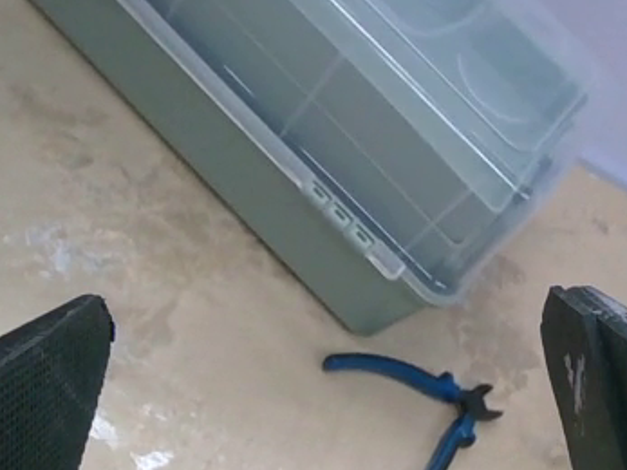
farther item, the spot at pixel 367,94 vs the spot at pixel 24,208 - the spot at pixel 24,208
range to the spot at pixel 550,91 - 50.3 cm
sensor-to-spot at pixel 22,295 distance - 50.6 cm
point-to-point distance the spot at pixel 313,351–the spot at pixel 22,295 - 20.1 cm
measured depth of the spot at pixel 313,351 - 57.8 cm
